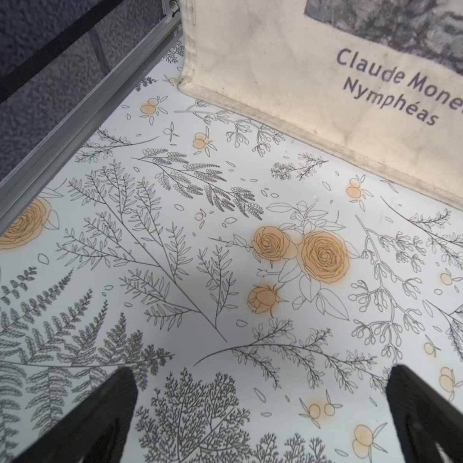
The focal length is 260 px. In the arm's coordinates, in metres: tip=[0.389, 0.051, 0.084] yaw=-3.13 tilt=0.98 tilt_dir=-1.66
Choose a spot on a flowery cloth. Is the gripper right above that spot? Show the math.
Flowery cloth: pixel (210, 257)
Going straight down, the gripper lands at: (242, 379)
Offset right in the image ≈ -0.025 m
Offset up in the image ≈ 0.071 m
Image right, in the arm's axes = (cos(yaw), sin(yaw)) = (cos(-3.13), sin(-3.13)) = (-1.000, -0.012)
Image up, in the arm's axes = (-sin(yaw), cos(yaw)) = (0.012, -1.000)
Move = offset right × image right + offset up × image up = -0.025 × (-1.000, -0.012) + 0.071 × (0.012, -1.000) = (0.026, -0.071) m
Target = tip + move = (0.389, 0.051) + (0.026, -0.071) = (0.415, -0.020) m
Distance to move = √(0.026² + (-0.071)²) = 0.076 m
Lined up (within 0.02 m)? 0.076 ≥ 0.02, so no
